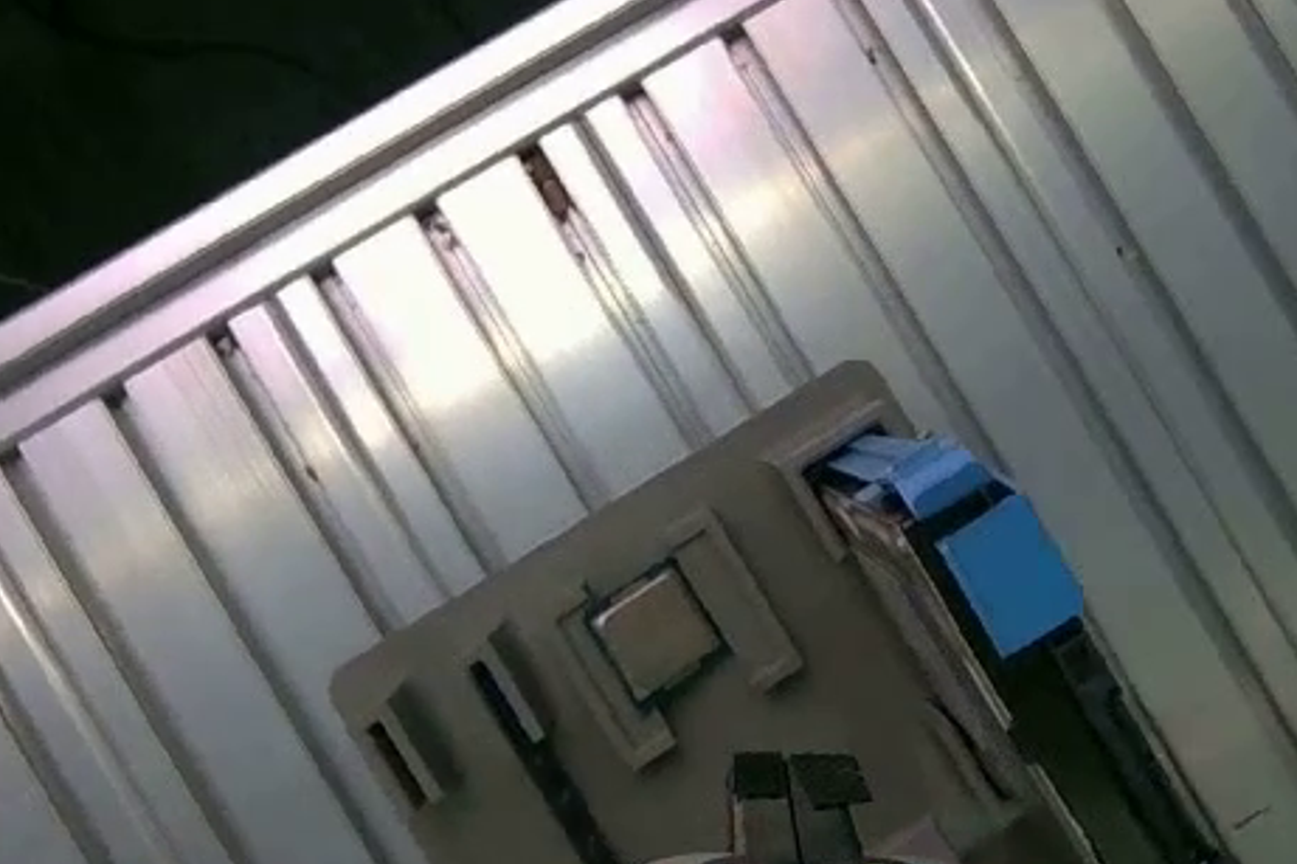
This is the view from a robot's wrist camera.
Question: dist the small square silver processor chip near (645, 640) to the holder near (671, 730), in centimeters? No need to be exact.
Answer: 3 cm

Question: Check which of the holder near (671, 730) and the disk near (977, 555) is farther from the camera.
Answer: The holder

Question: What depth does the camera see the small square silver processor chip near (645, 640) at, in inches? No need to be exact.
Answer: 14 in

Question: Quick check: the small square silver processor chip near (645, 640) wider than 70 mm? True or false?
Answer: False

